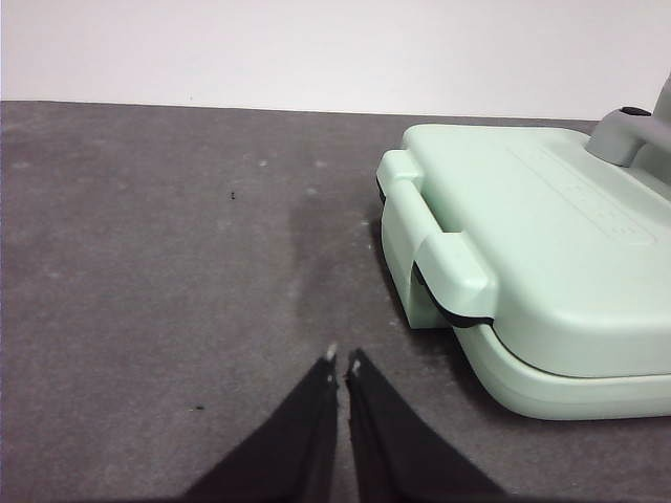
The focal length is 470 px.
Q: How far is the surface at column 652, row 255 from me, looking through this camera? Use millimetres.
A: 246mm.
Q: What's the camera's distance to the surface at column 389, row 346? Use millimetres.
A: 300mm.
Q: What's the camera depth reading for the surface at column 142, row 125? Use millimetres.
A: 600mm.
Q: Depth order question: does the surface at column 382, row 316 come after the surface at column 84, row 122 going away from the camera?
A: Nope.
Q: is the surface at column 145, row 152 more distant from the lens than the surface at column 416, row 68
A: Nope.
